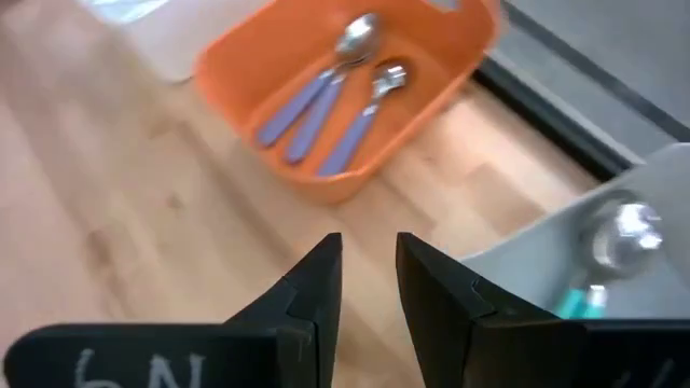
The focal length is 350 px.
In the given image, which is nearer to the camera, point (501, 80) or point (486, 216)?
point (486, 216)

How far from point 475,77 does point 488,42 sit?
76mm

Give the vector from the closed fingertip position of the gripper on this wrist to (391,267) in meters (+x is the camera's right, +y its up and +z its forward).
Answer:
(0.025, -0.038, 0.152)

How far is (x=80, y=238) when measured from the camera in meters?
0.279

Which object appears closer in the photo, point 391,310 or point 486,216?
point 391,310

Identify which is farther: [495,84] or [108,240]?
[495,84]

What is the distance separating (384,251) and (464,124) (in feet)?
0.442

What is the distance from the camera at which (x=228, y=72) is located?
0.266 meters

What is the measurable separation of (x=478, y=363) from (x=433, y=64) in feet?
1.008

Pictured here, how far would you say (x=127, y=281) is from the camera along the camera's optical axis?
0.867ft

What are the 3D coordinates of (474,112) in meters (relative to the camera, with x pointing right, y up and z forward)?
(0.117, 0.070, 0.311)

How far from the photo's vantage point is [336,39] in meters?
0.331

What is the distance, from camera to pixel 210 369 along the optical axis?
3.3cm

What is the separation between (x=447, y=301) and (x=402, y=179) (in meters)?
0.224

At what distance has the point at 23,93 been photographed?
1.122ft

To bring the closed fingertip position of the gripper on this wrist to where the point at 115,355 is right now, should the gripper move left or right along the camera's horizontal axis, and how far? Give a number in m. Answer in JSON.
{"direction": "left", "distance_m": 0.032}

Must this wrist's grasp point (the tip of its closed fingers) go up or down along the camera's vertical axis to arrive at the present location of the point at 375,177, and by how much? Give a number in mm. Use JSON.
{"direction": "up", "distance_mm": 30}

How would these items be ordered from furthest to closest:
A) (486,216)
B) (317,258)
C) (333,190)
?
(486,216), (333,190), (317,258)

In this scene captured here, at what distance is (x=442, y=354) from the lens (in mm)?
73

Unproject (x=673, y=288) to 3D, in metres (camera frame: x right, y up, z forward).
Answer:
(0.223, -0.066, 0.235)

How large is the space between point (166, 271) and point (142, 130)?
0.447 ft

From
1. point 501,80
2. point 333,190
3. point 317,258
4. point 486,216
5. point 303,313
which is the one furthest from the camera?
point 501,80

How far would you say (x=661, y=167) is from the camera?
0.215 metres

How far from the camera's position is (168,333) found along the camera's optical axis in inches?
1.32

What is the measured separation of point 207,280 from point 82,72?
262mm

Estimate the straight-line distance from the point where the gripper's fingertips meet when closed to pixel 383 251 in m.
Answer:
0.161

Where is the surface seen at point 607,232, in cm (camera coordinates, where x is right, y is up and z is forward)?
(17.7, -2.7, 23.2)
